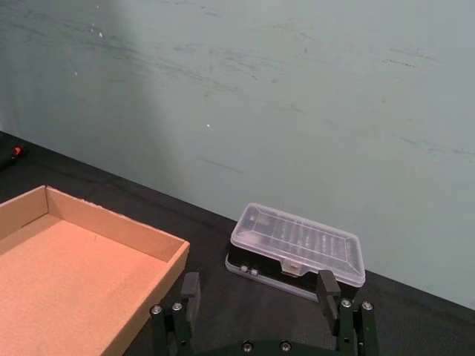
**Give an estimate of the overall length of the box located at x=280, y=248. Report lengths in centimeters.**
Approx. 15.4 cm

